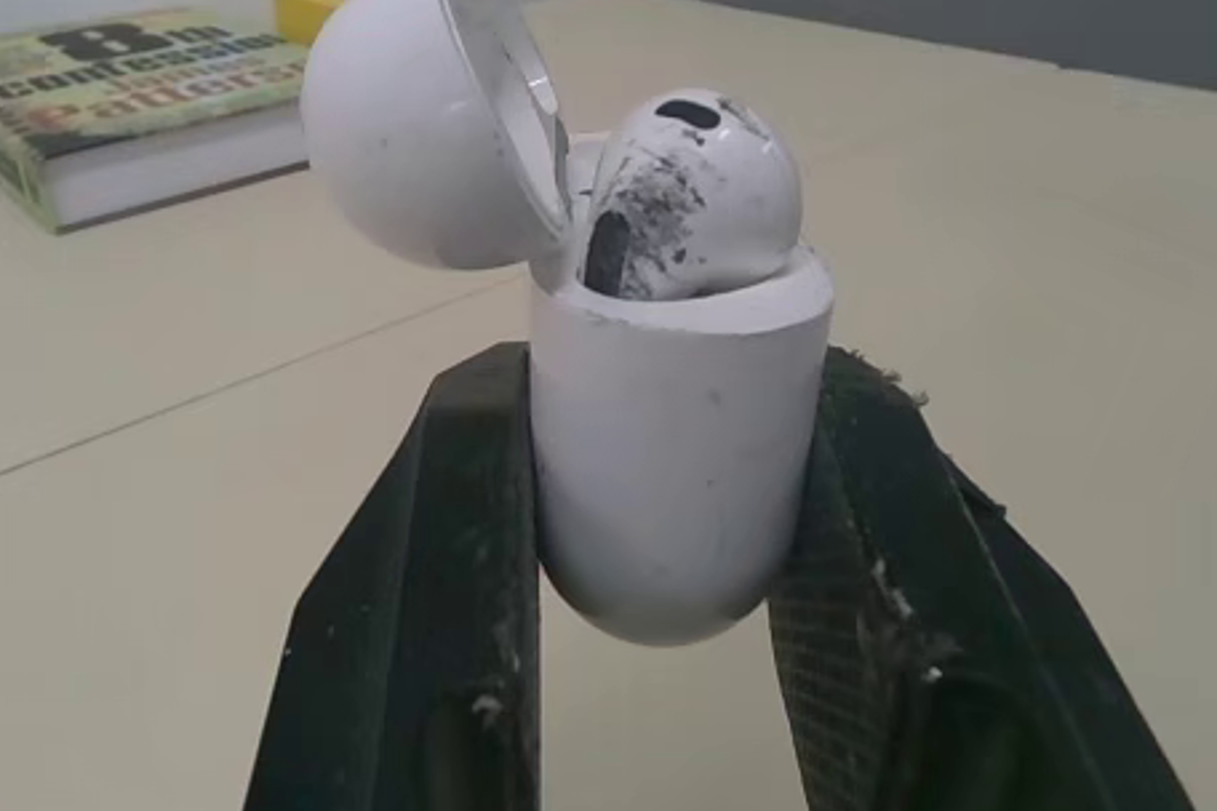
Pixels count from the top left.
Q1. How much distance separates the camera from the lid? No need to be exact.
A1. About 64 millimetres.

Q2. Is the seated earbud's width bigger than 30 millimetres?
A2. No.

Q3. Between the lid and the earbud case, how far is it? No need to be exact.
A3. About 27 millimetres.

